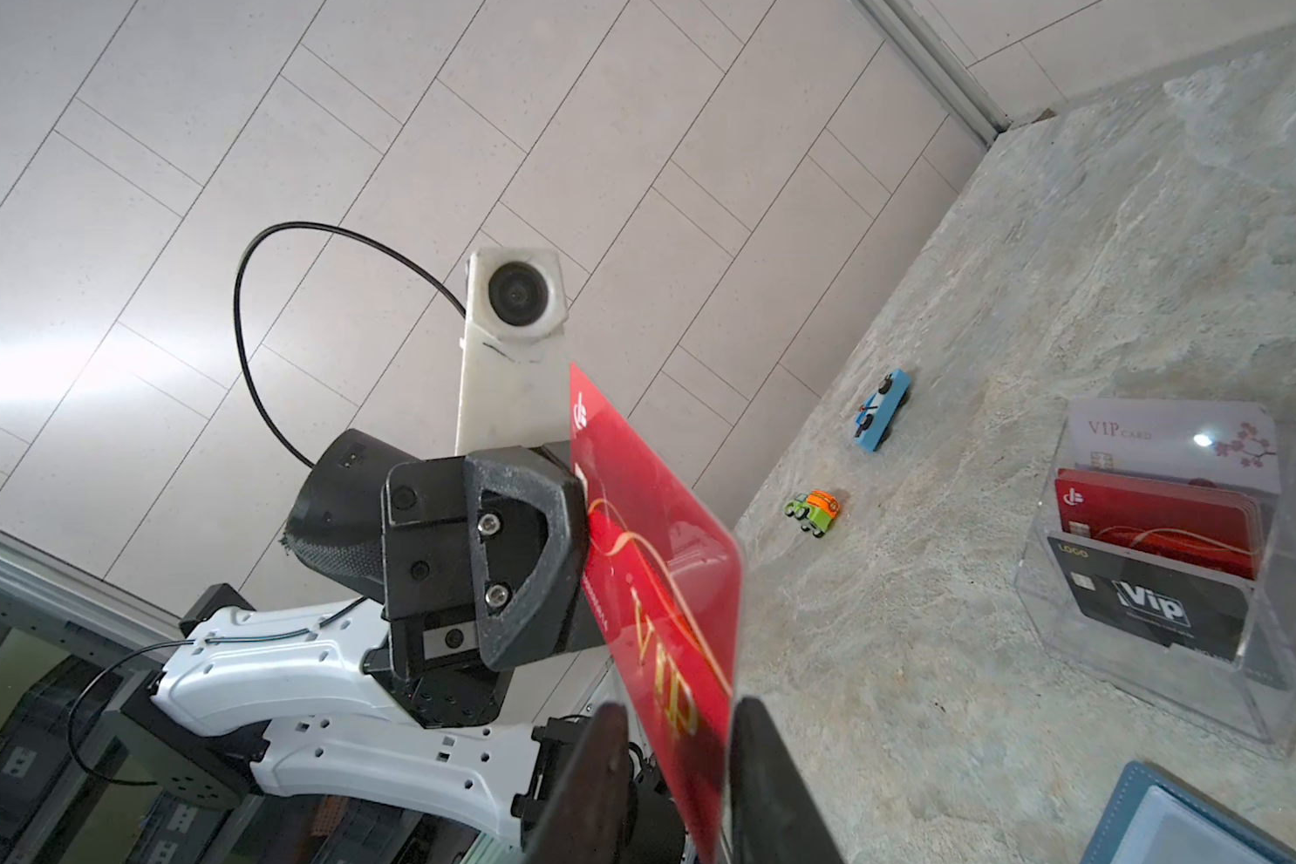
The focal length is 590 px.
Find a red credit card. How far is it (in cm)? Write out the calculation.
Position in the image: (1190, 523)
Edge pixels: (1149, 552), (1167, 482)
Apparent size = sqrt((1167 - 1149)^2 + (552 - 482)^2) = 72 px
Physical size ≈ 3.5 cm
Depth = focal length * physical size / apparent size = 590 * 3.5 / 72 = 28.7 cm
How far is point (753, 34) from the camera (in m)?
0.698
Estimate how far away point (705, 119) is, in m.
0.705
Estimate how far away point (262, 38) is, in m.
0.617
